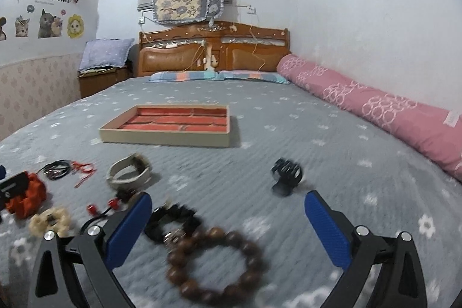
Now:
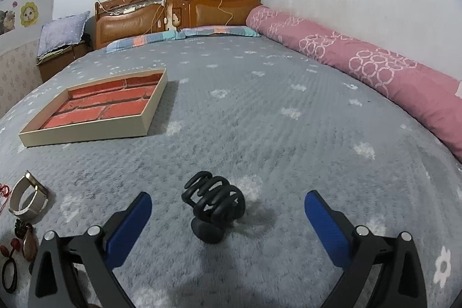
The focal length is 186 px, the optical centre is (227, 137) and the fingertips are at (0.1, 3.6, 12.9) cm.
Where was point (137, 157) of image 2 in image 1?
[227, 158]
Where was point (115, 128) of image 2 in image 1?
[204, 139]
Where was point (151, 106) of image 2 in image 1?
[228, 129]
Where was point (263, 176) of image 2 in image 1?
[305, 171]
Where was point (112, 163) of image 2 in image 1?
[208, 159]
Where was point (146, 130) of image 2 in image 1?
[228, 144]
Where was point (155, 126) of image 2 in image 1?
[232, 143]
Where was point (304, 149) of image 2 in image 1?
[328, 161]
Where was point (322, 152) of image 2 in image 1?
[338, 163]
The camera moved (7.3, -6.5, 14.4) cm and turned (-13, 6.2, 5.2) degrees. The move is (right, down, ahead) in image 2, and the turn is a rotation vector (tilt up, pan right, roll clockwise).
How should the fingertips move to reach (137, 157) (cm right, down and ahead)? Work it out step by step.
Match in image 1: (227, 158)
Lens distortion: too large to triangulate
Estimated depth ≈ 21.3 cm
Right of the camera ≈ -11.3 cm
Down from the camera ≈ 2.6 cm
Offset = (right, down, depth) − fingertips = (-11.3, 2.6, 21.3) − (0.1, 3.6, 12.9) = (-11.4, -1.0, 8.4) cm
Between the fingers? no
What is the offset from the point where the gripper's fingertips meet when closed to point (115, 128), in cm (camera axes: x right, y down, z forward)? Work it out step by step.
Match in image 1: (204, 139)
Lens distortion: too large to triangulate
Estimated depth ≈ 23.4 cm
Right of the camera ≈ -16.4 cm
Down from the camera ≈ -1.4 cm
Offset = (right, down, depth) − fingertips = (-16.4, -1.4, 23.4) − (0.1, 3.6, 12.9) = (-16.5, -5.0, 10.5) cm
Between the fingers? no
